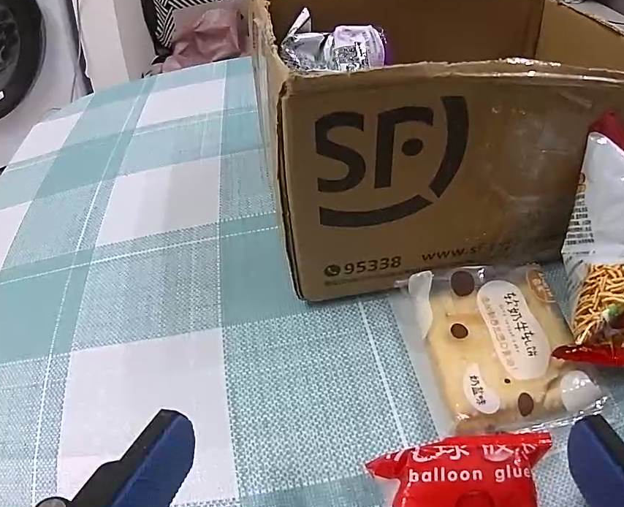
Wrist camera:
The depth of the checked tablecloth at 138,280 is 27.3 centimeters.
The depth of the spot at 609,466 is 7.1 centimeters.
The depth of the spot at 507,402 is 17.1 centimeters.
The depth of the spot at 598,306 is 16.3 centimeters.
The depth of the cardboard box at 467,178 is 19.5 centimeters.
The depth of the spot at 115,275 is 27.8 centimeters.
